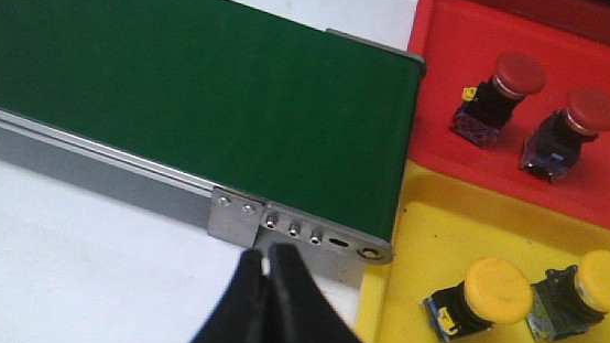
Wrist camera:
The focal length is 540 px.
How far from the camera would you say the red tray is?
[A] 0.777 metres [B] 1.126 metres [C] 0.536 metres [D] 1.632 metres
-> C
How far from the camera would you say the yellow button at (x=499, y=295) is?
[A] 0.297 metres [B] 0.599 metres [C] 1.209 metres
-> A
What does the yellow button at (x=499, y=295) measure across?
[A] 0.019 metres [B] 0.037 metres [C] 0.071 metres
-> B
